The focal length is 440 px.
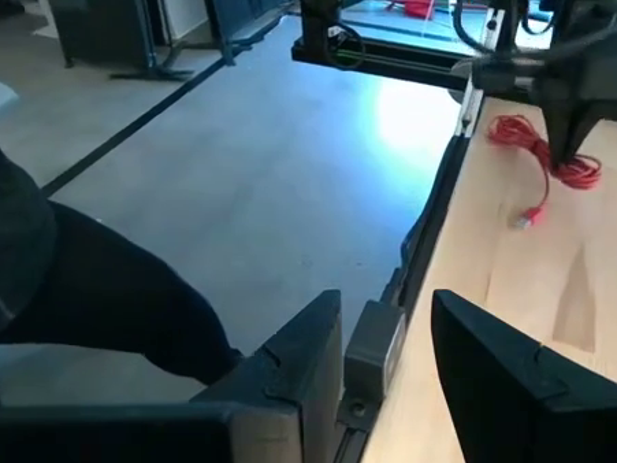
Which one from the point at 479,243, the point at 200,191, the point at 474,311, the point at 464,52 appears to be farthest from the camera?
the point at 200,191

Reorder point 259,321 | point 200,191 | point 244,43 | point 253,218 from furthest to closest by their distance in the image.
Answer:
point 244,43 > point 200,191 > point 253,218 > point 259,321

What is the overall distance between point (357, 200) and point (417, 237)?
4.280ft

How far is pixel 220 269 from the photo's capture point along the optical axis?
4.863 feet

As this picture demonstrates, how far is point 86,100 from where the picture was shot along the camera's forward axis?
2.319 meters

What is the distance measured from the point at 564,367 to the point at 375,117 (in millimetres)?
2146

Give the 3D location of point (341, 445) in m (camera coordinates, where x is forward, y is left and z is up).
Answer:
(0.268, -0.020, -0.130)

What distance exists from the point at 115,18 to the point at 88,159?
2.948 ft

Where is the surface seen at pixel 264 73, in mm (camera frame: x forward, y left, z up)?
(2482, 236, 874)

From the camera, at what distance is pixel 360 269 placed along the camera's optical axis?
1.449m

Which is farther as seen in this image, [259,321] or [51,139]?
[51,139]

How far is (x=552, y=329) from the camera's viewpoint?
31.6 centimetres

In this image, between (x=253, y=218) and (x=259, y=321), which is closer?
(x=259, y=321)

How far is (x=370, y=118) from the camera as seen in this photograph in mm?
2104

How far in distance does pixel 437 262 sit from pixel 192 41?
2815 mm

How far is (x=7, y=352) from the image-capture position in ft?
4.323

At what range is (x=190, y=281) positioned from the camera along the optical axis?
145.2cm

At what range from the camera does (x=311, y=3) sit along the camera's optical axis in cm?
59.5

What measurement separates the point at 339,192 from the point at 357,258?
0.344 meters

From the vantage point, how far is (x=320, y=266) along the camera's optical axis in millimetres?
1463

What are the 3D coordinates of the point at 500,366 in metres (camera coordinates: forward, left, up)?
(0.066, -0.030, -0.021)

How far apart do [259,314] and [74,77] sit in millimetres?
1940

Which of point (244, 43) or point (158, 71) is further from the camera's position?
point (244, 43)
